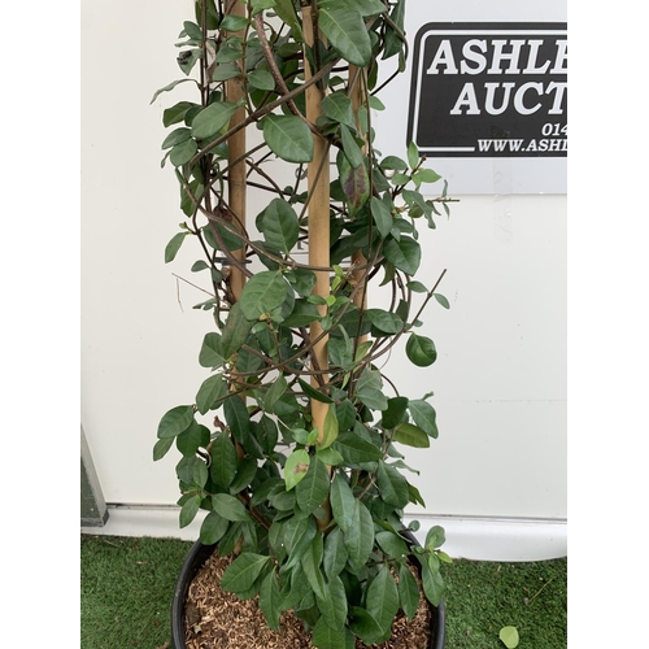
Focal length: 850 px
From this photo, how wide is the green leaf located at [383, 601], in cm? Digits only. 4.3
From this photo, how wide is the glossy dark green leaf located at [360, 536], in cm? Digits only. 3.8
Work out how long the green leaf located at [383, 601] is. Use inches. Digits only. 4.1
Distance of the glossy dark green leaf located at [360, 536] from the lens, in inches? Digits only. 44.3
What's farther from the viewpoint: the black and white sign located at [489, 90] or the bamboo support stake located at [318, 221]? black and white sign
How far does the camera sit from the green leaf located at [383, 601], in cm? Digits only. 117.3
